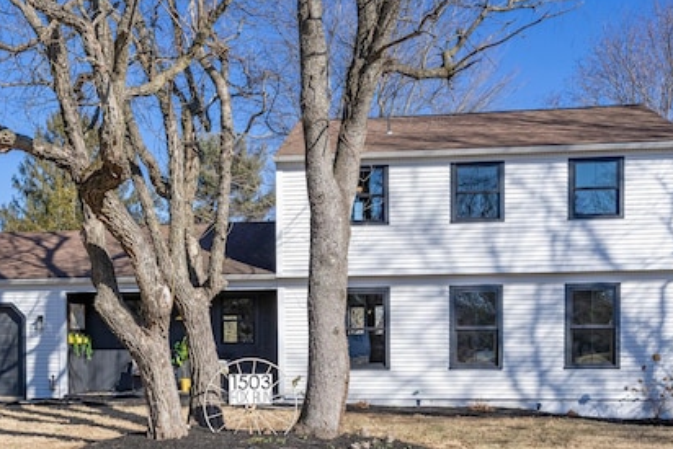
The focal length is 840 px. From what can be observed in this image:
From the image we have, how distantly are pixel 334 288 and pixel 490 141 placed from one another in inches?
273

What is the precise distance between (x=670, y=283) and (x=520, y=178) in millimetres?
3280

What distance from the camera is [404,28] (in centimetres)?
1284

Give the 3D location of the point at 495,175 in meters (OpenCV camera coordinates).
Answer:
(2.98, -0.91, 16.05)

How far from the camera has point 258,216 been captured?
103 ft

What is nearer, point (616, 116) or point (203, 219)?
point (616, 116)

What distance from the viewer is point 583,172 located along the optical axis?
1594 centimetres

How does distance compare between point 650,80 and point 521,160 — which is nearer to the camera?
point 521,160

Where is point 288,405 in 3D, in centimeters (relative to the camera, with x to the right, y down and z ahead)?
(-92, 346, 1582)

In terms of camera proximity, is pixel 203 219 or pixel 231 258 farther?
pixel 203 219

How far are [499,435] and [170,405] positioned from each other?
4790 mm

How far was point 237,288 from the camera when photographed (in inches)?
649

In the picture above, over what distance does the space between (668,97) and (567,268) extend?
1156cm

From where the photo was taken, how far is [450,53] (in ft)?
34.4

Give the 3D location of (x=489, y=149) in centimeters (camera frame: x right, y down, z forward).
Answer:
(280, -138, 1578)

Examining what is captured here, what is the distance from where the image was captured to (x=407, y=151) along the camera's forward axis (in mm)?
15875

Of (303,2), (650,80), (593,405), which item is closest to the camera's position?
(303,2)

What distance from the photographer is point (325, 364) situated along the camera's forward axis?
10.3 meters

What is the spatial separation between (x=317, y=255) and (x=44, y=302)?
29.3 feet

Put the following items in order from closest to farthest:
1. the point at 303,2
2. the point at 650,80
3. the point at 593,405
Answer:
1. the point at 303,2
2. the point at 593,405
3. the point at 650,80

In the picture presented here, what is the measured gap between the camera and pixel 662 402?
15548 millimetres

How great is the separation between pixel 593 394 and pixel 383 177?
18.3 ft

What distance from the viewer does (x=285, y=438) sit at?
10.1m
